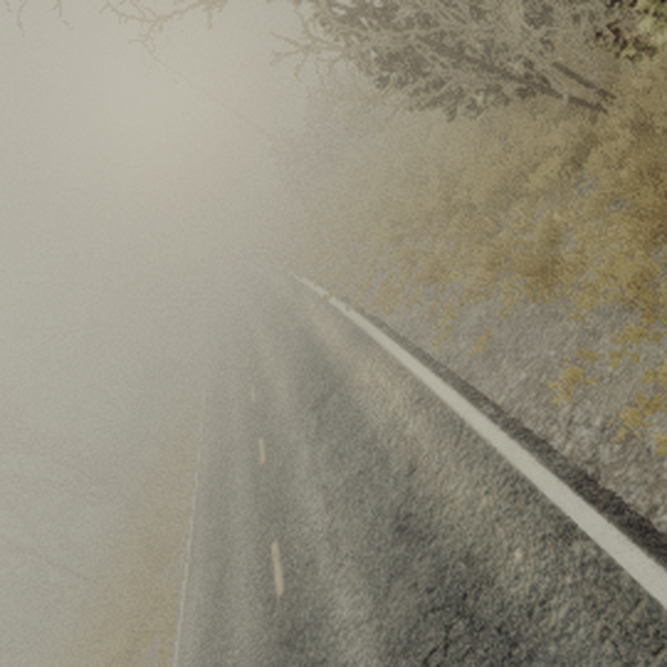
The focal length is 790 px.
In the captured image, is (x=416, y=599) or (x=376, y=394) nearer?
(x=416, y=599)

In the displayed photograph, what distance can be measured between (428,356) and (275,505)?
433 cm

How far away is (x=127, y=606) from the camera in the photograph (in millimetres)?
23157

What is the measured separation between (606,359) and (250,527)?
9.11 metres

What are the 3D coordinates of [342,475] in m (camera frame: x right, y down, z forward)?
(0.10, 2.05, 11.59)

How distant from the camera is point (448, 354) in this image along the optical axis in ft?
36.1

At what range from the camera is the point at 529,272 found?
906cm

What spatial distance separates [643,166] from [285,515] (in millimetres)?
8090

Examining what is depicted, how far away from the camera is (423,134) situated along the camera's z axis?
2157 centimetres

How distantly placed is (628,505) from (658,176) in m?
3.30

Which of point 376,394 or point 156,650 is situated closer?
point 376,394

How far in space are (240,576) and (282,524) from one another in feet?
4.76

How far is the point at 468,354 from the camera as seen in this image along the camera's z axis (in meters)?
10.4

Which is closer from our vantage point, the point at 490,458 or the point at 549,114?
the point at 490,458

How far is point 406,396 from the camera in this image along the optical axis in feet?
36.6

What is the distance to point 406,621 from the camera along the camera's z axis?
295 inches

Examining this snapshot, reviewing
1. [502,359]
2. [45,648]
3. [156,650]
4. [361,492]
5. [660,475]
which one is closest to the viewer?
[660,475]

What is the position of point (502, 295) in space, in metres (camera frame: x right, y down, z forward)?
(2.16, -0.51, 10.31)

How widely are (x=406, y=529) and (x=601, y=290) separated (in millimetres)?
3232

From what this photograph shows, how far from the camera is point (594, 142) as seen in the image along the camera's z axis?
413 inches

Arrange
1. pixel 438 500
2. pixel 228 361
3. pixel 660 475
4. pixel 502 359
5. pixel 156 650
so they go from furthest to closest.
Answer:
pixel 228 361 → pixel 156 650 → pixel 502 359 → pixel 438 500 → pixel 660 475

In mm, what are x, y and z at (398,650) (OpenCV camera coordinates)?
(575, 2866, 7301)
